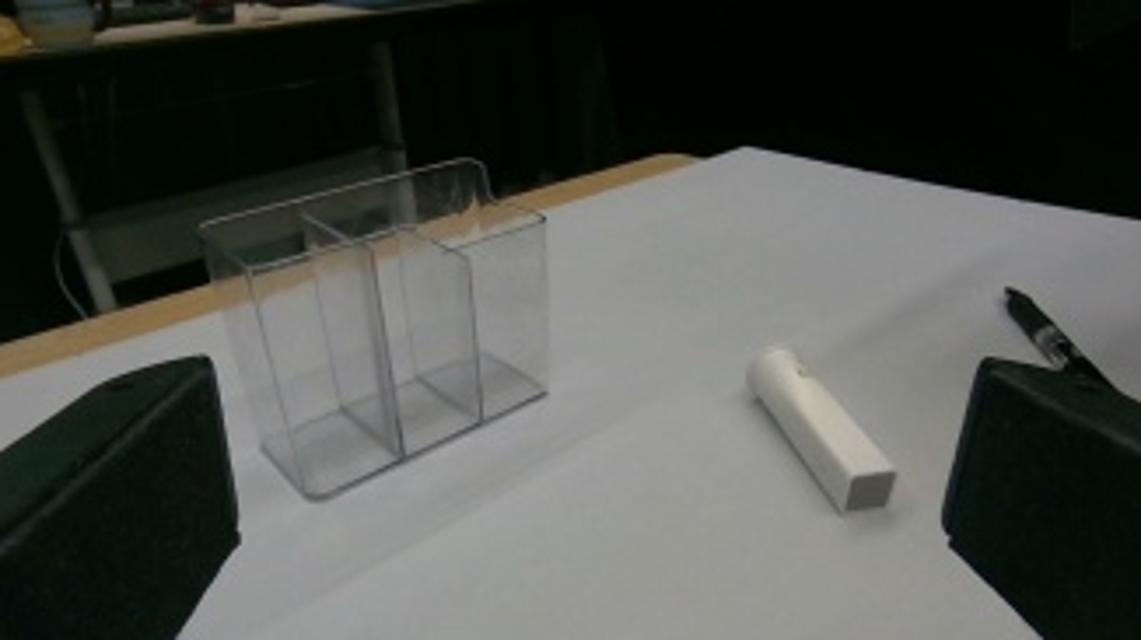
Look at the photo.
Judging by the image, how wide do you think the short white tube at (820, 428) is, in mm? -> Around 25 mm.
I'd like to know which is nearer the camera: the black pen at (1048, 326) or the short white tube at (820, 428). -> The short white tube.
